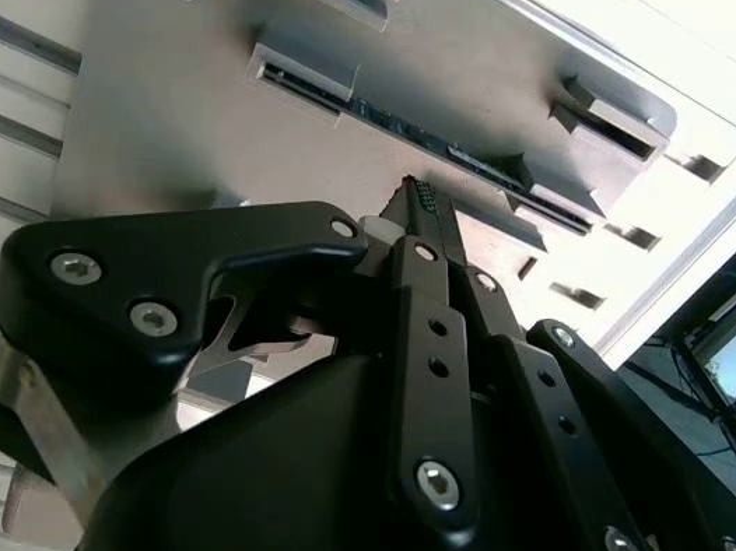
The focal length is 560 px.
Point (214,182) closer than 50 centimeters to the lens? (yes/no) Yes.
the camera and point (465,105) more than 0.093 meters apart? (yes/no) Yes.
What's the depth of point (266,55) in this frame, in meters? 0.179 meters.
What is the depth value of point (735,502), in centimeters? 9.0 centimeters.
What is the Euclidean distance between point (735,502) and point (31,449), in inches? 4.4 inches.
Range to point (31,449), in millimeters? 87 millimeters.
